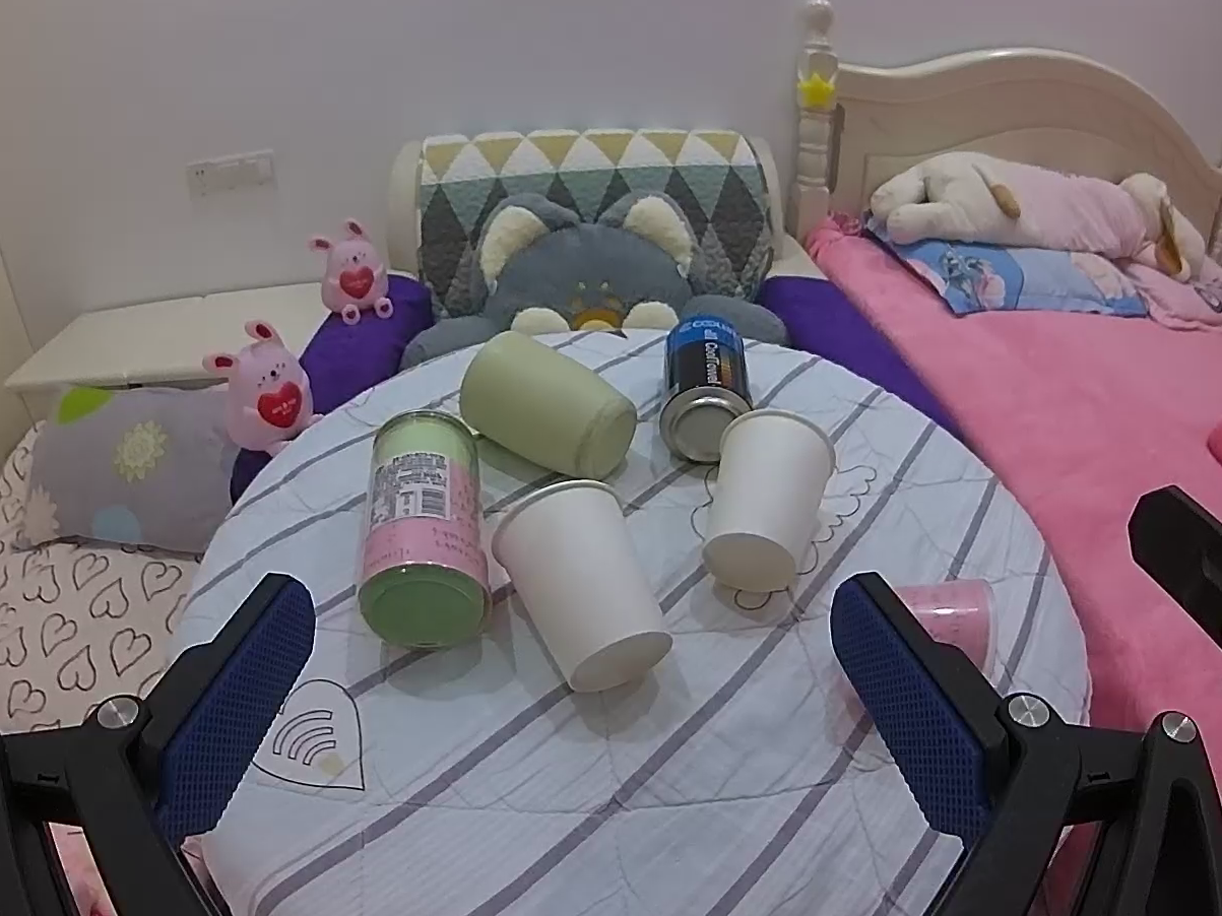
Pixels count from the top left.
(1) From the camera's view, is the claim 'the green-pink can at (421, 533) is not right of the blue-black can at (705, 391)' mistaken?
Solution: No
(2) If you traced a finger across the picture starting from its left side, would it hit the green-pink can at (421, 533) after the blue-black can at (705, 391)?
Solution: No
